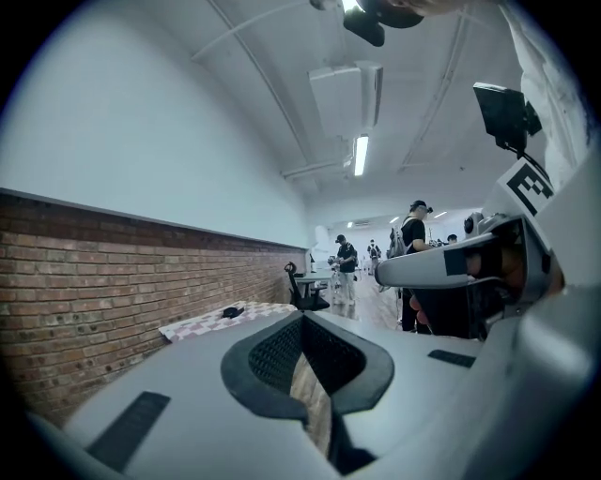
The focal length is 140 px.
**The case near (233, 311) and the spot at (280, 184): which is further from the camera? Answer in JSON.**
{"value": "spot at (280, 184)"}

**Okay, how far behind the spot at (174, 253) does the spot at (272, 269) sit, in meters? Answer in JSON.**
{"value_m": 1.35}

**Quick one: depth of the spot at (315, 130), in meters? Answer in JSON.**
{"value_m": 2.08}

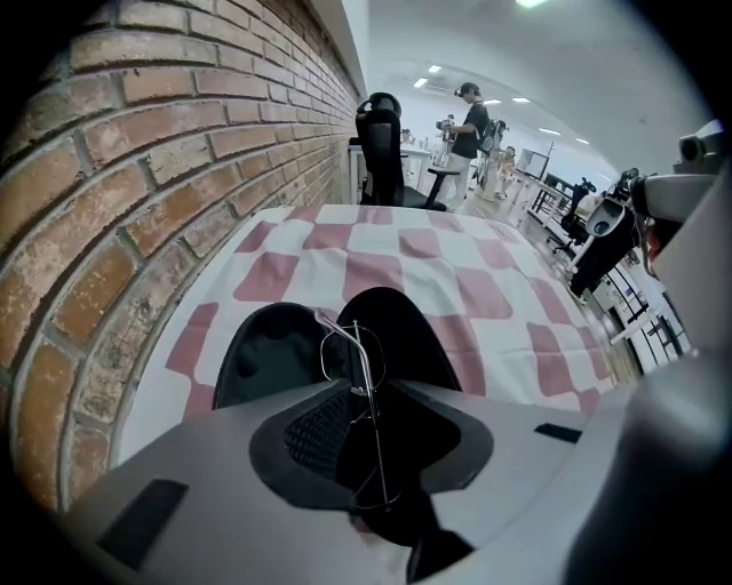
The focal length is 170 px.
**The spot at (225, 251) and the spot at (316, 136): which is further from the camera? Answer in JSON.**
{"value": "spot at (316, 136)"}

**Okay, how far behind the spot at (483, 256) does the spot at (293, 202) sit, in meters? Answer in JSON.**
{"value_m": 0.26}

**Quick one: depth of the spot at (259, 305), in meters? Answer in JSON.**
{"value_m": 0.16}

